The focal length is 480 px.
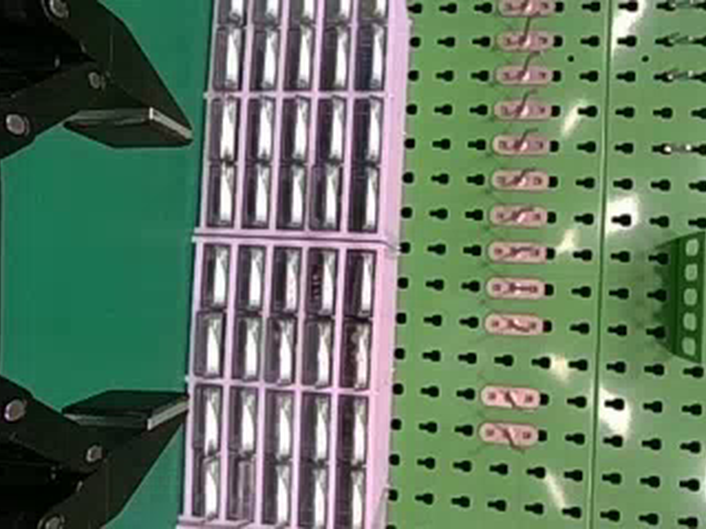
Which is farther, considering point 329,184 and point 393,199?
point 393,199

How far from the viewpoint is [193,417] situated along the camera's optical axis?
1.838 feet

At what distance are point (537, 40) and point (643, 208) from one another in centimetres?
27.6

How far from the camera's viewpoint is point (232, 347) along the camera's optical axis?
55.3cm

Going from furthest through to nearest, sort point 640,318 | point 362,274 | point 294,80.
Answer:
1. point 640,318
2. point 294,80
3. point 362,274

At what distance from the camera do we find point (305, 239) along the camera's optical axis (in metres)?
0.54

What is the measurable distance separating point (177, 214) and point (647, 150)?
23.77 inches

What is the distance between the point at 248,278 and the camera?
1.816 ft

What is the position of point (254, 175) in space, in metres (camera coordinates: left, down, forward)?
(0.111, -0.102, 0.559)

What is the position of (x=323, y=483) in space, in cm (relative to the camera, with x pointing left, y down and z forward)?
(3.2, 24.0, 52.2)

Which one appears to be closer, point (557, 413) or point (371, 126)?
point (371, 126)

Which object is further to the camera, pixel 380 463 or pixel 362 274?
pixel 380 463

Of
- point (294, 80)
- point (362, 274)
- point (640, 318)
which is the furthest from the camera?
point (640, 318)

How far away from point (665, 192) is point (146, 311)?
65.4 centimetres

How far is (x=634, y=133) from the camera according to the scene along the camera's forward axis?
614 mm

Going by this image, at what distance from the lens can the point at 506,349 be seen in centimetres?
63.6

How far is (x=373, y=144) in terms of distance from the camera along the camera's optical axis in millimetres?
528

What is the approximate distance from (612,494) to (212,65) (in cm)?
74.2

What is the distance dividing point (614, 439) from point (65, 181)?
703 millimetres

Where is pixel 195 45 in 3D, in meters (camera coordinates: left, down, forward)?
(0.179, -0.252, 0.565)

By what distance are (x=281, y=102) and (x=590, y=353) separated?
50.8 centimetres

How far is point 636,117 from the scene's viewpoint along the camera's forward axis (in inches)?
24.17

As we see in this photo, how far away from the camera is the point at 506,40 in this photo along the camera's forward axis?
0.66 metres
